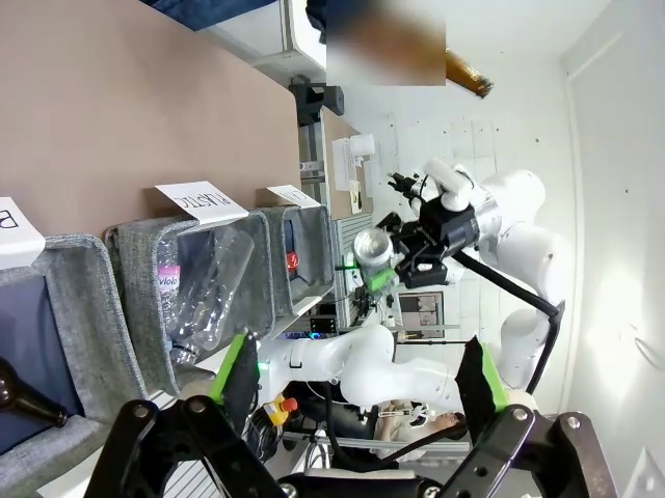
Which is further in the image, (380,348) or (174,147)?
(380,348)

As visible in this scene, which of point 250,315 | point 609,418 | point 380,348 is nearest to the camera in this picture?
point 250,315

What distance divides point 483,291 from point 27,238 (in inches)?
133.70

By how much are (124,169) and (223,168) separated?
0.852 ft

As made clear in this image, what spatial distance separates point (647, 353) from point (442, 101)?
2649 millimetres

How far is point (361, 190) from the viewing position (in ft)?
8.022

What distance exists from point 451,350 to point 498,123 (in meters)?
2.102

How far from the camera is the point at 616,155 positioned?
6.717 ft

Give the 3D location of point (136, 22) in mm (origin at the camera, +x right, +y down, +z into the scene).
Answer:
(-299, -356, 443)

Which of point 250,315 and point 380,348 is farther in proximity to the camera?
point 380,348

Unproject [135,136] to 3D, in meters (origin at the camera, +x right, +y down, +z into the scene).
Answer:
(-0.283, -0.170, 0.473)

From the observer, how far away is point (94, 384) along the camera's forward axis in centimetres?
35.1

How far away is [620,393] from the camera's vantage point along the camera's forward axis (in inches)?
77.14

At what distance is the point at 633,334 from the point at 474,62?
8.571 feet

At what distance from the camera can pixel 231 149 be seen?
0.721m

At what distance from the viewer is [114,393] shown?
354 mm

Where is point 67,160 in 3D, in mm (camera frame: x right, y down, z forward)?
(-317, -113, 362)

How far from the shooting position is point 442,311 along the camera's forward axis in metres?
2.668

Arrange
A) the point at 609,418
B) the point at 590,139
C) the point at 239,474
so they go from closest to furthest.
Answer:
the point at 239,474
the point at 609,418
the point at 590,139

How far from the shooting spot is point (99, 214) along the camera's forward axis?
16.33 inches

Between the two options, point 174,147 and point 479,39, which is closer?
point 174,147

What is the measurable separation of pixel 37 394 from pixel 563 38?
3.469 meters

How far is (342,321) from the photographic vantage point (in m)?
2.012
